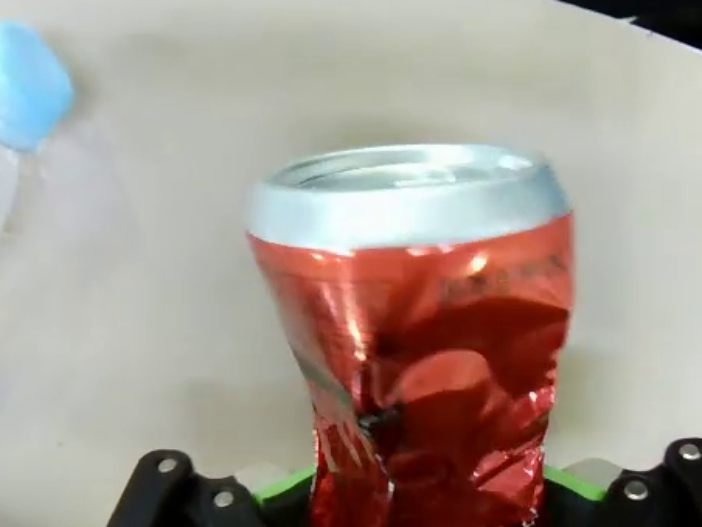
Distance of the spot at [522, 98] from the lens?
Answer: 5.7 in
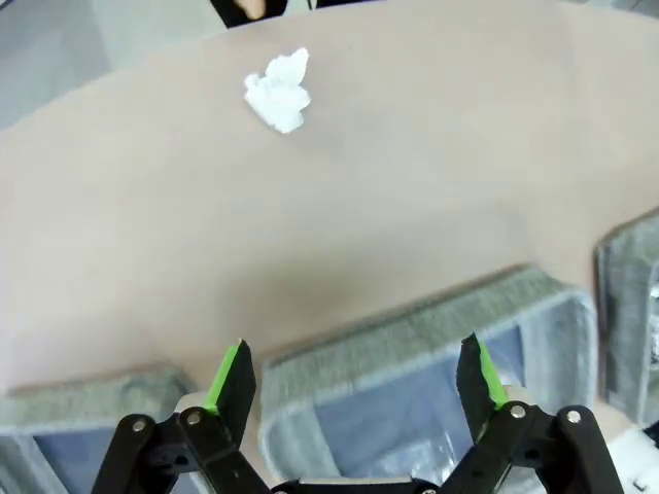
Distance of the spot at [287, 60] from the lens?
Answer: 10.3 in
